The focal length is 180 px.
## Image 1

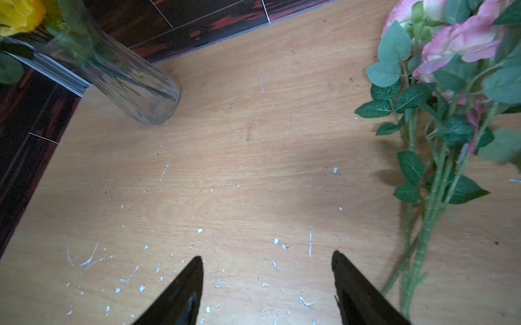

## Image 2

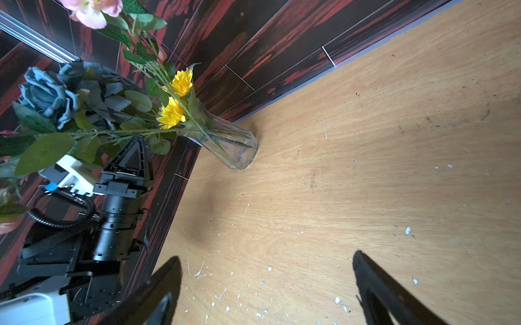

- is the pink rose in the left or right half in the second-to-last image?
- right
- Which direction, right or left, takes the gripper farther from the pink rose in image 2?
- right
